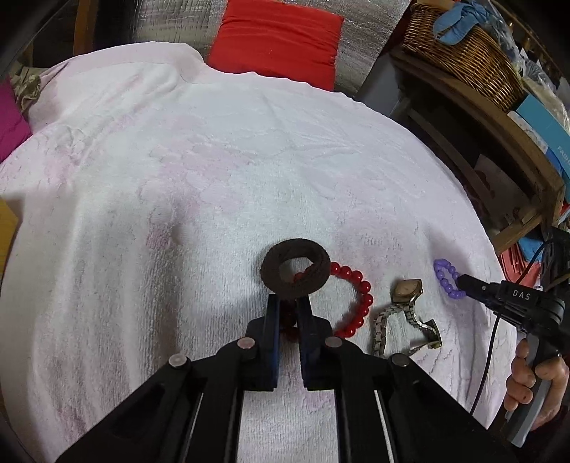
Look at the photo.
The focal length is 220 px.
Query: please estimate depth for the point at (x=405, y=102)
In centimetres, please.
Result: 74.5
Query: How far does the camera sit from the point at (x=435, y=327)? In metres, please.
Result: 0.143
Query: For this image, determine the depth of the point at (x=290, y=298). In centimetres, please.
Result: 11.7
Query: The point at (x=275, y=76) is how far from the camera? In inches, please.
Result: 18.6
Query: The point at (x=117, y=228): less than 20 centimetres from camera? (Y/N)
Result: Y
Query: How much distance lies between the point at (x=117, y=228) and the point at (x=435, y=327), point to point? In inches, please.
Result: 10.1
